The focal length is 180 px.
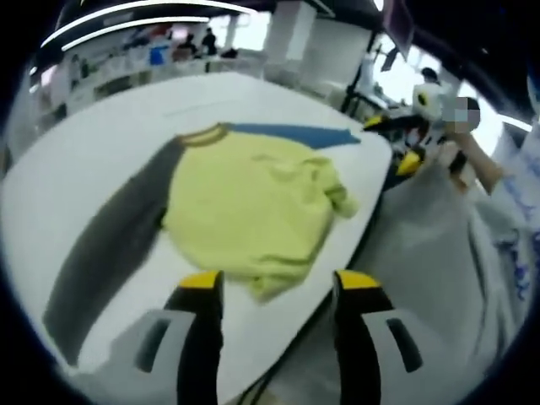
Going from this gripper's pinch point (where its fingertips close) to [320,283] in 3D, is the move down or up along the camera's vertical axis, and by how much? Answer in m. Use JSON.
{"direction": "down", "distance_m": 0.055}

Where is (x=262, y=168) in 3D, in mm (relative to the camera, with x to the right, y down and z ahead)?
(-25, -54, 323)

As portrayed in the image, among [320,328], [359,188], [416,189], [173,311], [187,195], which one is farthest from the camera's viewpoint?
[359,188]

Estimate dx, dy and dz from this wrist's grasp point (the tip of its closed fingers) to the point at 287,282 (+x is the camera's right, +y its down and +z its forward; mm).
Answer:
(15, 46, 67)

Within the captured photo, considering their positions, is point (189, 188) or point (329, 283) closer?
point (329, 283)

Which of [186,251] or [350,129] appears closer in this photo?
[186,251]

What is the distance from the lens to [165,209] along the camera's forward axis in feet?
0.697

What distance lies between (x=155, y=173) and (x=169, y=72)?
2.169m

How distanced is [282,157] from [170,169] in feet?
0.715

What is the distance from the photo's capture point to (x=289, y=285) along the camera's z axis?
0.623ft

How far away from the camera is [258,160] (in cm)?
33.6

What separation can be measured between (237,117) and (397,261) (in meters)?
0.513

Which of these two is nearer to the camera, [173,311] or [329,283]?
[173,311]

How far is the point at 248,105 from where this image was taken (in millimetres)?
558

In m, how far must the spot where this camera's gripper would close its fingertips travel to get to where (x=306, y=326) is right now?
0.109

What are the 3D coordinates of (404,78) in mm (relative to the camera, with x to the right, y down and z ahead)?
(2393, -2230, 2134)

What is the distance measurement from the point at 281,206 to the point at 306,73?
4874mm

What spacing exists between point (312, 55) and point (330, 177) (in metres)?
4.888

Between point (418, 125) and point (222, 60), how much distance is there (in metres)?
2.721

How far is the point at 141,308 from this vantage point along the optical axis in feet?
0.405

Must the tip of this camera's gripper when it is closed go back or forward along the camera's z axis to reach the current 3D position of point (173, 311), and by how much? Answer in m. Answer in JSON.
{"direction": "back", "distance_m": 0.064}

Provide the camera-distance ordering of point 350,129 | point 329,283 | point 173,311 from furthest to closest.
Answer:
point 350,129 > point 329,283 > point 173,311

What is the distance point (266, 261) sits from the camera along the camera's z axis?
201mm

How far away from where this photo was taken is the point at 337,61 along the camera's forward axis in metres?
3.259

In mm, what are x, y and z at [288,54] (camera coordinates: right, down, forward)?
(268, -3327, 3170)

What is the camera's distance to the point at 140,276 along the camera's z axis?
0.147m

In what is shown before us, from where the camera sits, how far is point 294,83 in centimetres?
302.6
